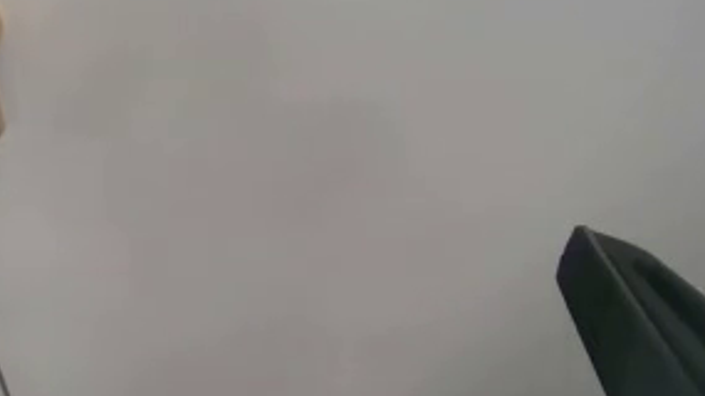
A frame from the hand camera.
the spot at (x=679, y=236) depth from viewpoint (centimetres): 36.4
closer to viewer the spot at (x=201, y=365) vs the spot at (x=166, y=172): spot at (x=166, y=172)
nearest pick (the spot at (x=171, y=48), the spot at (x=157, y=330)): spot at (x=171, y=48)
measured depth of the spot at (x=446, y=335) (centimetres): 39.8
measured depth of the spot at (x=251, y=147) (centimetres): 30.1
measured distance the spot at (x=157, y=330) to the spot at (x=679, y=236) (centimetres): 23.2
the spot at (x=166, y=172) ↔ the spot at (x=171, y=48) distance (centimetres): 5.5
